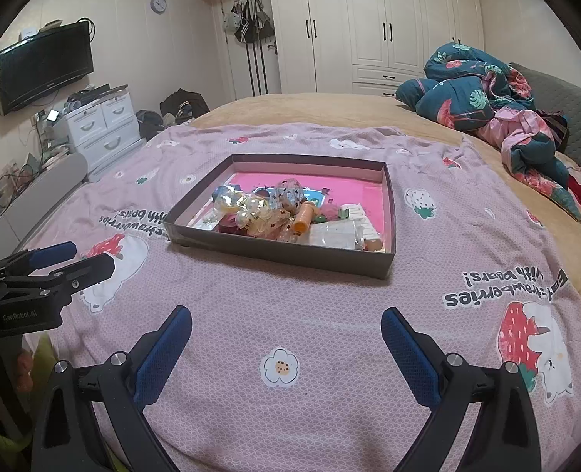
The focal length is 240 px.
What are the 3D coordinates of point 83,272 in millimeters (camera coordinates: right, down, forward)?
(-133, 22, 107)

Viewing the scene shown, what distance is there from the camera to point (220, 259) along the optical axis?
29.0 centimetres

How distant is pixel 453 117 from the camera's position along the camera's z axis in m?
0.77

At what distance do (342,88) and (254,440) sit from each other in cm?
275.4

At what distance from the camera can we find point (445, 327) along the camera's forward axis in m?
0.18

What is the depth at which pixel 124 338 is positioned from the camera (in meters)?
0.19

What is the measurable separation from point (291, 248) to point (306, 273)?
36 mm

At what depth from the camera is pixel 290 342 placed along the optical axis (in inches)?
7.82

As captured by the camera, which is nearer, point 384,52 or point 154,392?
point 154,392

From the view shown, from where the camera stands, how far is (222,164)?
0.43 m

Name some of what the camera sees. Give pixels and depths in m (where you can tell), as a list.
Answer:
- shallow dark cardboard tray (288, 257): 0.265 m
- rumpled teal floral quilt (477, 95)

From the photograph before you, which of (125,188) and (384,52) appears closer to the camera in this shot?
(125,188)

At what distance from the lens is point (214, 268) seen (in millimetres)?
278

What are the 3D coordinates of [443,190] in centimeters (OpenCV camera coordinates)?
(27.0, -8.2, 35.0)

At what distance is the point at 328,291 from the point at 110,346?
0.25 m

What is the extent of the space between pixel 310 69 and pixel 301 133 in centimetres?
214.5

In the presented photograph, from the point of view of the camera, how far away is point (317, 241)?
10.05 inches

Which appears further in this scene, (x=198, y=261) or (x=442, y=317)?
(x=198, y=261)
